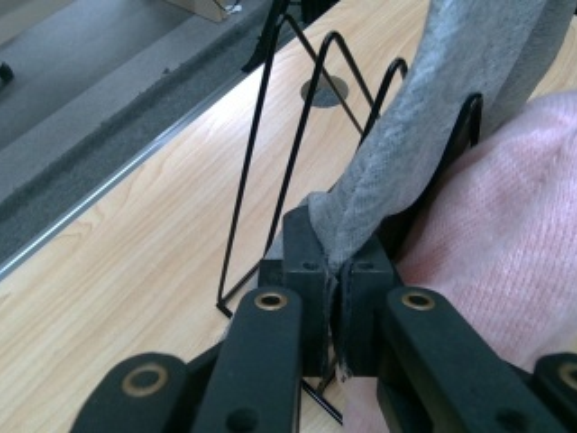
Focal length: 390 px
Q1. checking depth order, the grey cloth at (430, 118) or the pink hat at (532, 244) nearer the camera?
A1. It looks like the grey cloth is nearer.

Q2. What's the depth of pixel (455, 235) in this frame? Roughly is fine.
A2. Roughly 127 millimeters.

Q3. Of pixel (300, 20) and pixel (392, 35), which sits deeper in the scene?
A3. Pixel (300, 20) is the farther one.

Q4. depth of pixel (309, 251)
Roughly is fine.
A4. I'd estimate 88 millimeters.

Q5. How far is pixel (476, 179) from me, looking through this camera? Roughly is fine.
A5. That's 125 millimeters.

Q6. I want to know how far pixel (96, 109) is from the camera. Roughly is fine.
A6. Estimated at 1308 millimeters.

